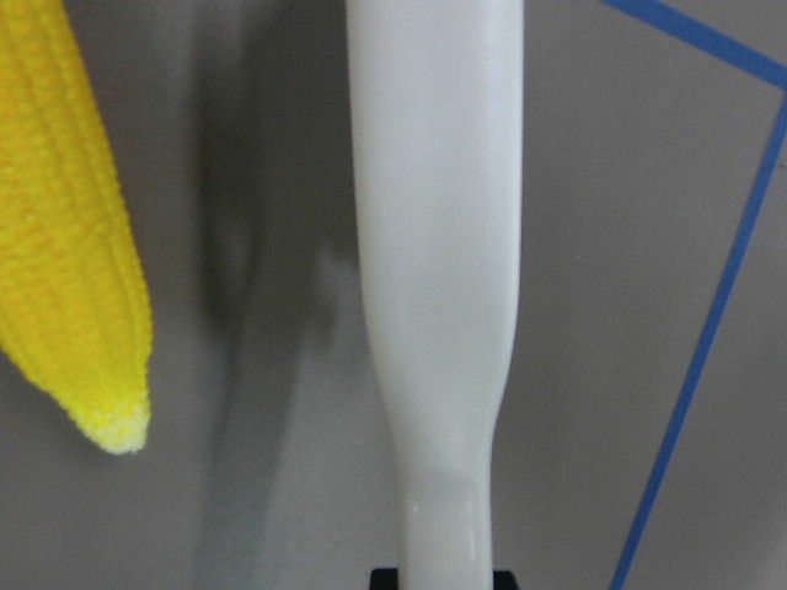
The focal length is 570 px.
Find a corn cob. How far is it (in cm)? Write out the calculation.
Position in the image: (75, 307)
Edge pixels: (75, 42), (75, 422)
Apparent span = 422 − 42 = 380 px
Real span ≈ 10.6 cm
Depth = focal length × real span / apparent span = 570 × 10.6 / 380 = 15.9 cm
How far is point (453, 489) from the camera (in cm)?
12.3
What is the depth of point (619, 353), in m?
0.28
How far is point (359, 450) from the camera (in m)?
0.24
